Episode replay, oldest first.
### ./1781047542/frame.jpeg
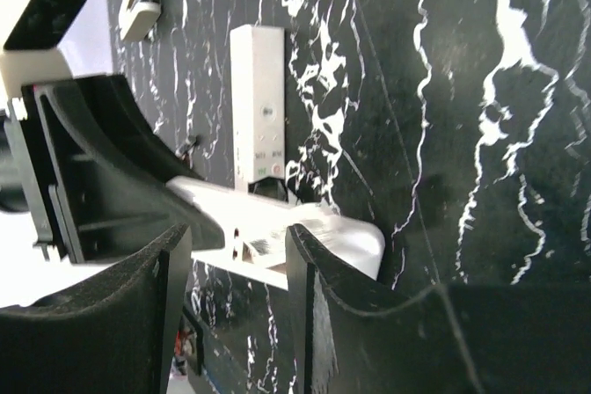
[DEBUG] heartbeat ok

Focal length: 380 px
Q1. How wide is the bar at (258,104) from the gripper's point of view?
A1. 3.5 cm

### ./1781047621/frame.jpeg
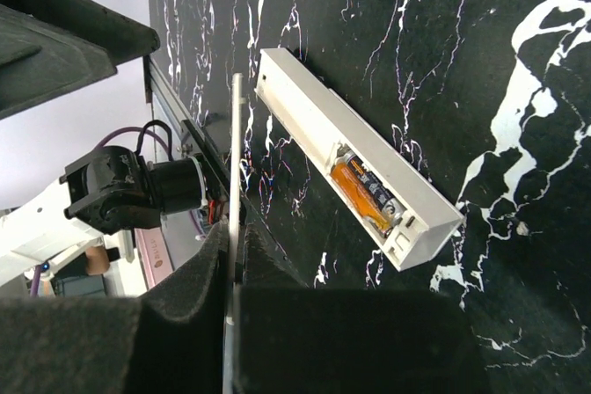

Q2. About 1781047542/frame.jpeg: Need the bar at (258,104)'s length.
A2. 9.9 cm

